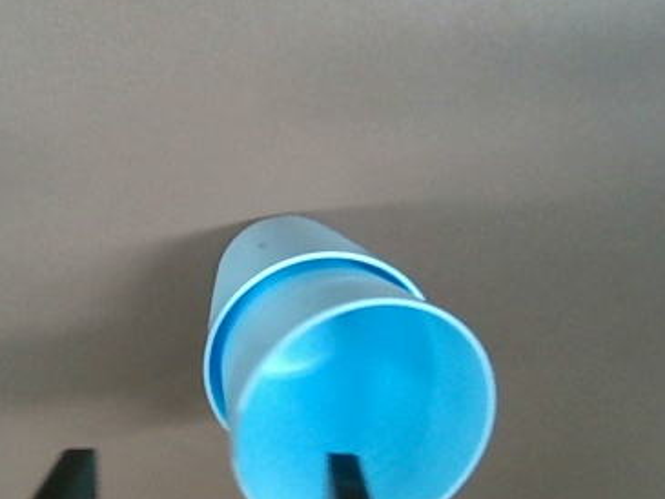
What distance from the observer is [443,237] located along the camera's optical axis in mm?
312

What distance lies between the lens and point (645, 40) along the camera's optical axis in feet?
1.00

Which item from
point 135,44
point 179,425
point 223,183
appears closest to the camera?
point 135,44

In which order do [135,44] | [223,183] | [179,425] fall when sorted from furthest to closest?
[179,425] → [223,183] → [135,44]

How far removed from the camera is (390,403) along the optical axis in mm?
238

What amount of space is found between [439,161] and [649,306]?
5.05 inches

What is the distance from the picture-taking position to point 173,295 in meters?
0.29

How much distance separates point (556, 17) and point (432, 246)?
105mm

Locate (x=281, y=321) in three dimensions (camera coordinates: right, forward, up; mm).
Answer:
(-14, 188, -19)

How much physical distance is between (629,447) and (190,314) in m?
0.23

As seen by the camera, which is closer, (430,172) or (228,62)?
(228,62)

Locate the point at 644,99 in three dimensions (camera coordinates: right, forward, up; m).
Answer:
(0.130, 0.312, 0.063)

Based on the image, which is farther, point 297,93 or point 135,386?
point 135,386

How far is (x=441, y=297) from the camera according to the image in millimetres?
321

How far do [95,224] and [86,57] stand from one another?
0.216 feet

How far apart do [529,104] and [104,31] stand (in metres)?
0.17

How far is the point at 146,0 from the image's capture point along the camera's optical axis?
256 mm

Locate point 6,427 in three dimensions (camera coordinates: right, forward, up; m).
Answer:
(-0.143, 0.295, -0.078)

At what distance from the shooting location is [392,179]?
298 mm

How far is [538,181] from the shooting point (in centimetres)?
31.3

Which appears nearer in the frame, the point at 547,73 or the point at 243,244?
the point at 243,244

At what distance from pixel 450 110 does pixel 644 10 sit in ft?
0.29

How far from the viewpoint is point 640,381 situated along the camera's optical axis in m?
0.36
